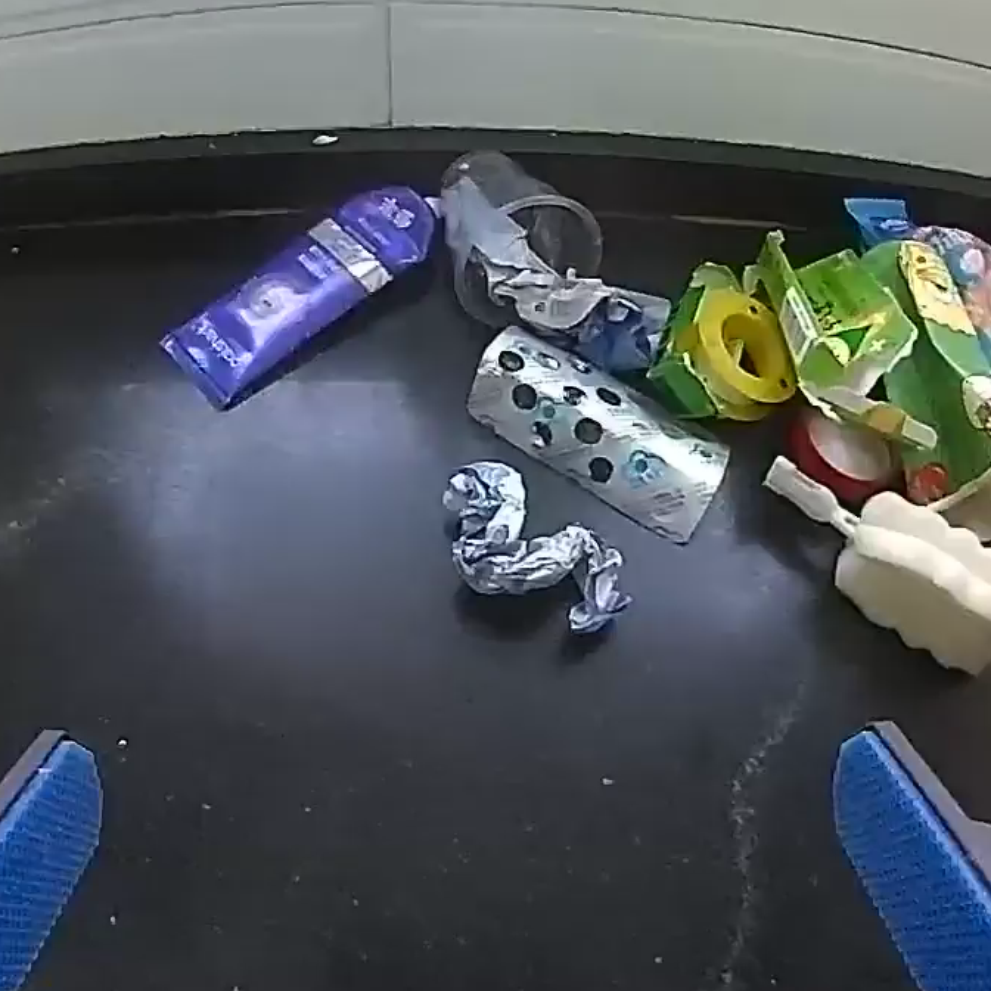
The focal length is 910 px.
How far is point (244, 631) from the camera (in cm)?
33.7
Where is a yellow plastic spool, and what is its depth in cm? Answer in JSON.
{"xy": [735, 345], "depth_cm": 39.2}
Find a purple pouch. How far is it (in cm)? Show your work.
Location: (382, 232)
Edges: (189, 375), (426, 200)
Apparent size = √((426 - 189)² + (375 - 200)²) = 295 px
Physical size ≈ 14.0 cm
Depth = focal length × physical size / apparent size = 910 × 14.0 / 295 = 43.2 cm
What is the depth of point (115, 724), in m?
0.316
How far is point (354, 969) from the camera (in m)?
0.275
